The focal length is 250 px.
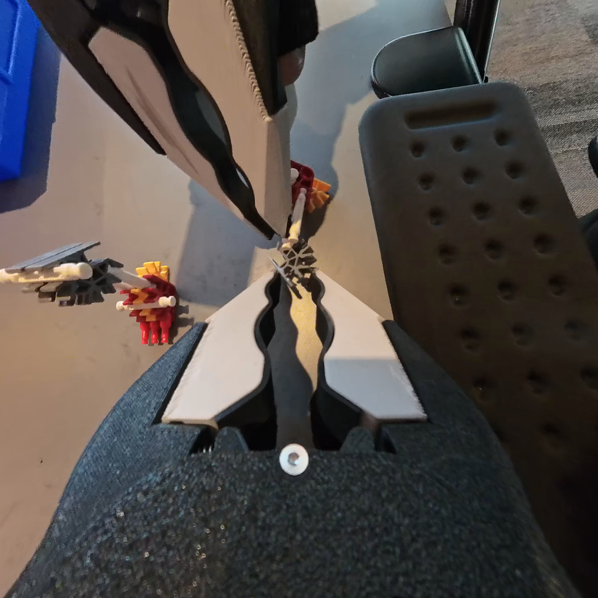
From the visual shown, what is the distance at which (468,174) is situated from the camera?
13.8cm

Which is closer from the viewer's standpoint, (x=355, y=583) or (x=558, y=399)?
(x=355, y=583)

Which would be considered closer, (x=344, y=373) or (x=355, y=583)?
(x=355, y=583)

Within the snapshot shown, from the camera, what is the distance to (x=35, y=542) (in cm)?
13.8

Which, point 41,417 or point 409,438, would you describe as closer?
point 409,438

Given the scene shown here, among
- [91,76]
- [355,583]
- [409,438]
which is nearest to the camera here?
[355,583]

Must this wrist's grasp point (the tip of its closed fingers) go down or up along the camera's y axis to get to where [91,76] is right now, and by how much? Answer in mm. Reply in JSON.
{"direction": "up", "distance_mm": 75}

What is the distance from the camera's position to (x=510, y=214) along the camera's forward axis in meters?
0.131

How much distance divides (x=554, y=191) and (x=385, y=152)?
90 millimetres

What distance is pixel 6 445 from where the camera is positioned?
0.495 ft

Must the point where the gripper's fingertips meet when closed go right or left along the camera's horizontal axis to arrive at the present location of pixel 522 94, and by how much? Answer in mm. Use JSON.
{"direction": "right", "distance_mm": 131}

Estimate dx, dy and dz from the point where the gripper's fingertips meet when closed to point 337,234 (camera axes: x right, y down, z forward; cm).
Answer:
(2.4, -2.6, 0.8)

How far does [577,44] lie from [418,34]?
1574 millimetres

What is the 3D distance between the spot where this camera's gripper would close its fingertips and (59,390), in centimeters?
16.5

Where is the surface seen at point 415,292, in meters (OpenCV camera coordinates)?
(0.060, -0.003, 0.128)

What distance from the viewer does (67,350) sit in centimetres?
16.0

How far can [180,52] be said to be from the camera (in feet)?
0.278

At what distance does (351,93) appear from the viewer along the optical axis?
18.2cm

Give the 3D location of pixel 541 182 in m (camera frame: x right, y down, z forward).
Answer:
(0.129, -0.062, 0.133)

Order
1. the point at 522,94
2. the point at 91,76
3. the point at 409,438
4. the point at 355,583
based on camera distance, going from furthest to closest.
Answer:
the point at 522,94
the point at 91,76
the point at 409,438
the point at 355,583

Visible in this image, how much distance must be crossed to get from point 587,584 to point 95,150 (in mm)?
362

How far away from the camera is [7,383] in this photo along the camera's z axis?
159 mm

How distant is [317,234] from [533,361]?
12.7 cm

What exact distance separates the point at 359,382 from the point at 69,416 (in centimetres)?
18.0

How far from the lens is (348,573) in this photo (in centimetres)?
3.8

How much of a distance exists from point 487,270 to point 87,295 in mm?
184

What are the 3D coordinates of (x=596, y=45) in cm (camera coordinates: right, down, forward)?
(118.7, -101.1, 100.1)
